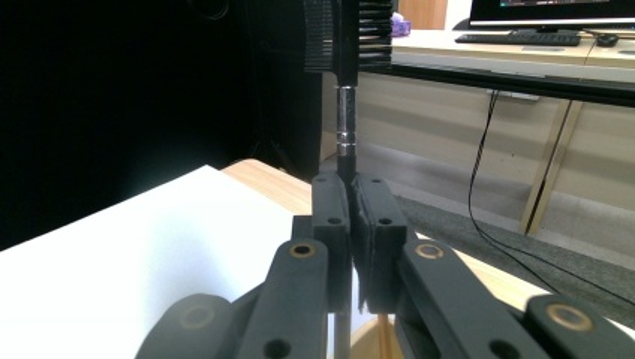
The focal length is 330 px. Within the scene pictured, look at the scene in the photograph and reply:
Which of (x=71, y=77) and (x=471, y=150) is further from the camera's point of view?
(x=471, y=150)

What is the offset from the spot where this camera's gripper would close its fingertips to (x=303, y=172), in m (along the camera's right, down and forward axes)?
(-0.069, -0.039, 1.398)

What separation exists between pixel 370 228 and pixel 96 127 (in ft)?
3.37

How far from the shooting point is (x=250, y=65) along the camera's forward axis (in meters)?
1.25

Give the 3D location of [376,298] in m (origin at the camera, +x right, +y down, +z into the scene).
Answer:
(0.015, 0.030, 0.081)

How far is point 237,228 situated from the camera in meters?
0.47

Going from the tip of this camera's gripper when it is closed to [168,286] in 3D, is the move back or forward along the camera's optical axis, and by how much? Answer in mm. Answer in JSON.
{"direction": "forward", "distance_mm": 270}

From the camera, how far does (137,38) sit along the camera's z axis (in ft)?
2.97

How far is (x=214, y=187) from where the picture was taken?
572 mm

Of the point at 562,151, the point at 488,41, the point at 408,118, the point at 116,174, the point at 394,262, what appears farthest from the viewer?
the point at 408,118

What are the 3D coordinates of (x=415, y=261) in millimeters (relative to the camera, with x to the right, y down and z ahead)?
(21, 17, 68)

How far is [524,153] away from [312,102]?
2.755 feet

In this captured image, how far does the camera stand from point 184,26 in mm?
997

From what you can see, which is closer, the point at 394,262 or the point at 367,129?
the point at 394,262

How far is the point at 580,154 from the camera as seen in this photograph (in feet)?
3.68

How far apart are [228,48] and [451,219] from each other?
120.1 centimetres

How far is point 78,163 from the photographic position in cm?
87.4

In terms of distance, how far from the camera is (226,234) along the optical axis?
46.2cm

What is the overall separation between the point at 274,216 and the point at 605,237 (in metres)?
1.41

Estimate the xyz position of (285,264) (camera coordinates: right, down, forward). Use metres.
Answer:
(-0.006, 0.017, 0.066)

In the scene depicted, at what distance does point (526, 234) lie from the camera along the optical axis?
1.37m

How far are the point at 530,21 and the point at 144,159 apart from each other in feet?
5.03

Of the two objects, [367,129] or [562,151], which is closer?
[562,151]

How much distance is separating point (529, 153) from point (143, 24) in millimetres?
1371

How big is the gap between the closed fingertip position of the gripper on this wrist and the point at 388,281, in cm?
3.8

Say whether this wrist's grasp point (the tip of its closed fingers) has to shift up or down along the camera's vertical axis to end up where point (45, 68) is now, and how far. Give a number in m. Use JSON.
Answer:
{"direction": "up", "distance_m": 0.278}

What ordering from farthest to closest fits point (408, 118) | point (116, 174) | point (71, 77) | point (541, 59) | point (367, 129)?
point (367, 129)
point (408, 118)
point (541, 59)
point (116, 174)
point (71, 77)
